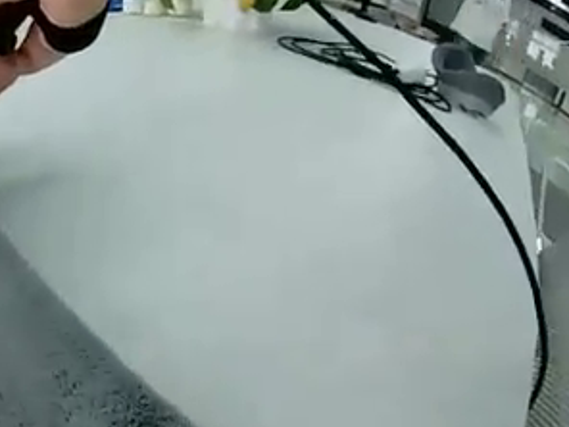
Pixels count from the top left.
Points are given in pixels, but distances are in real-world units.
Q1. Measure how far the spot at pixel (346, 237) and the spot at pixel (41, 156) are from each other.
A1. Best guess: 213 mm.

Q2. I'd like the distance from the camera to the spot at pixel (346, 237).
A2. 250 mm.

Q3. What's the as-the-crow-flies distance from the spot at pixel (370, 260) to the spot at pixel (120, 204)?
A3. 149 mm

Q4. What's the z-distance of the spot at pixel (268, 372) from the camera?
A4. It's 158 mm away.

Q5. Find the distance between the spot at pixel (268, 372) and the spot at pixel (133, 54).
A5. It's about 470 mm.

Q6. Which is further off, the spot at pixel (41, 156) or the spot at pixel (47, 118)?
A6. The more distant is the spot at pixel (47, 118).

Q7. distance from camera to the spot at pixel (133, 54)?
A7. The camera is 488 mm from the spot at pixel (133, 54).

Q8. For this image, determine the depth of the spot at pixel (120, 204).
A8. About 222 mm.

